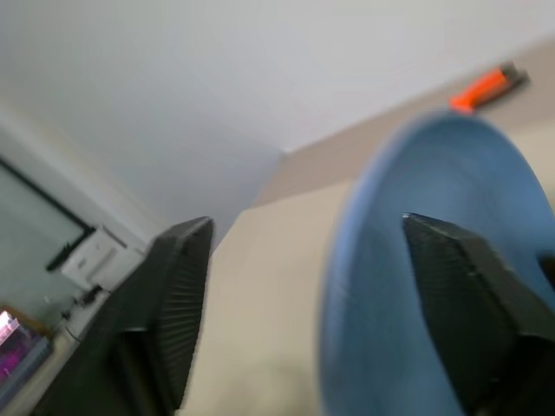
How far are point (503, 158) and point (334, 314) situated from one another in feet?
0.440

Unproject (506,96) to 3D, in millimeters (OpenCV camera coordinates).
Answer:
(282, -134, 407)

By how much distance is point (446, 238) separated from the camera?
78mm

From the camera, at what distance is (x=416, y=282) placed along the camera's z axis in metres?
0.091

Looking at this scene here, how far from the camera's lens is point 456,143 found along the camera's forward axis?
5.81 inches

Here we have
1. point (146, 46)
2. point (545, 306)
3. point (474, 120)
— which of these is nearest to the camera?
point (545, 306)

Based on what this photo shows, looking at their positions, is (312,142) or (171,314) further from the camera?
(312,142)

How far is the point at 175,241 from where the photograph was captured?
0.076m

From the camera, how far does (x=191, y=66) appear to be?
2.625ft

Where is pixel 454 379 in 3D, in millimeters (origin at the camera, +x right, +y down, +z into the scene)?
(39, 37, 73)

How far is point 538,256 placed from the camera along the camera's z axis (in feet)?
0.555

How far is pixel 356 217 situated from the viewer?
93 mm

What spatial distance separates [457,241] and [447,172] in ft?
0.277

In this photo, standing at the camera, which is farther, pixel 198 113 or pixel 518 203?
pixel 198 113

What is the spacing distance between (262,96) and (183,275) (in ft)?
2.498

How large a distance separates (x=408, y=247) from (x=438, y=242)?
13 mm

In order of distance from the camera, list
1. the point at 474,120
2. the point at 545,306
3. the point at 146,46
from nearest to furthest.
1. the point at 545,306
2. the point at 474,120
3. the point at 146,46

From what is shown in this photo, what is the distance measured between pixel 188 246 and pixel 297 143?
2.561 ft

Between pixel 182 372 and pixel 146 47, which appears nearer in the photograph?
pixel 182 372

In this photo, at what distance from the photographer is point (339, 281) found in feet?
0.288

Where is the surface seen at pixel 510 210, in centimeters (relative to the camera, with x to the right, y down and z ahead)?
(12.0, 0.1, 17.0)

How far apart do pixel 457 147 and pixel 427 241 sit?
0.269 feet

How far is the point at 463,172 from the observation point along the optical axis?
0.508 feet
